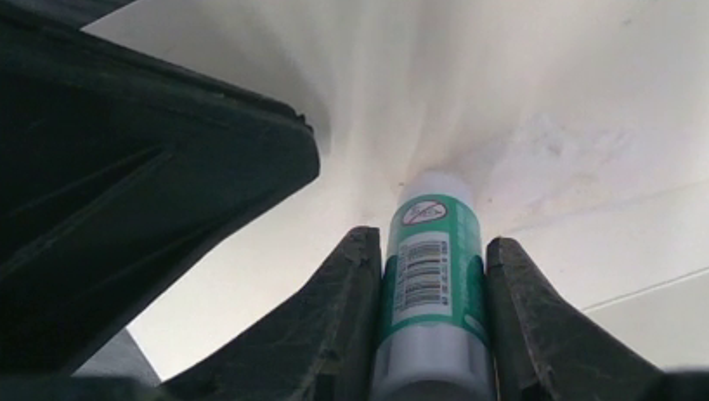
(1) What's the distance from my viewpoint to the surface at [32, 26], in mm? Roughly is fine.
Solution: Along the camera's viewing axis, the surface at [32, 26] is 129 mm out.
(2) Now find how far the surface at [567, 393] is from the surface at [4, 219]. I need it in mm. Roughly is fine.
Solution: Between the surface at [4, 219] and the surface at [567, 393], the distance is 96 mm.
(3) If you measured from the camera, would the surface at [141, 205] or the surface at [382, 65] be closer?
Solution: Out of the surface at [141, 205] and the surface at [382, 65], closest to the camera is the surface at [141, 205].
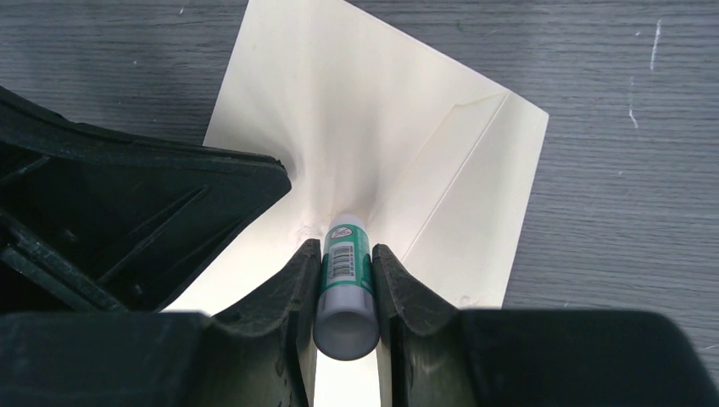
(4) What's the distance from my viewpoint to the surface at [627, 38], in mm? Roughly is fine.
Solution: Along the camera's viewing axis, the surface at [627, 38] is 133 mm out.
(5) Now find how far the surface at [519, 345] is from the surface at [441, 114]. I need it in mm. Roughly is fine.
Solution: Between the surface at [441, 114] and the surface at [519, 345], the distance is 132 mm.
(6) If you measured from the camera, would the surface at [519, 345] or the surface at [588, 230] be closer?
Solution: Out of the surface at [519, 345] and the surface at [588, 230], closest to the camera is the surface at [519, 345].
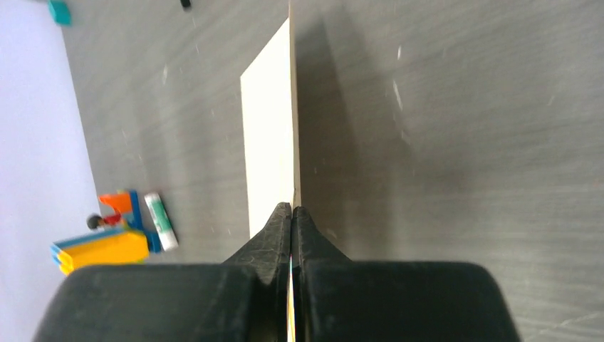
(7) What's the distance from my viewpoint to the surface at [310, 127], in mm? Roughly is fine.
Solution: Along the camera's viewing axis, the surface at [310, 127] is 239 mm out.
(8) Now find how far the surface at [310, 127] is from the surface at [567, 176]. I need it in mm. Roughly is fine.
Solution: Between the surface at [567, 176] and the surface at [310, 127], the distance is 155 mm.
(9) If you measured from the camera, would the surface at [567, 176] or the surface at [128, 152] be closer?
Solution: Out of the surface at [567, 176] and the surface at [128, 152], closest to the camera is the surface at [567, 176].
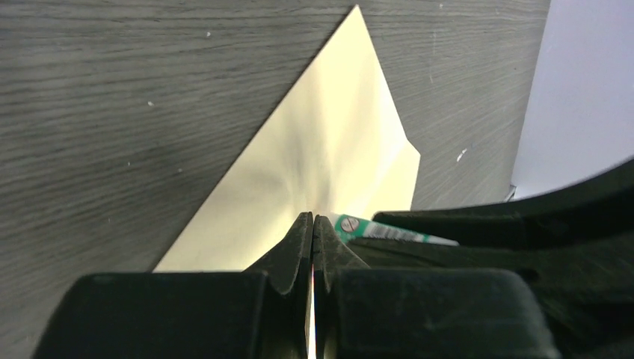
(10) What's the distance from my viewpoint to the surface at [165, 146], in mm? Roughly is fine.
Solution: Along the camera's viewing axis, the surface at [165, 146] is 114 mm out.
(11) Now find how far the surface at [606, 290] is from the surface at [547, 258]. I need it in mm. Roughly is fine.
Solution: Between the surface at [547, 258] and the surface at [606, 290], the distance is 21 mm.
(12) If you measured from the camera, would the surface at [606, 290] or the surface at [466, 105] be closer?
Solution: Out of the surface at [606, 290] and the surface at [466, 105], closest to the camera is the surface at [606, 290].
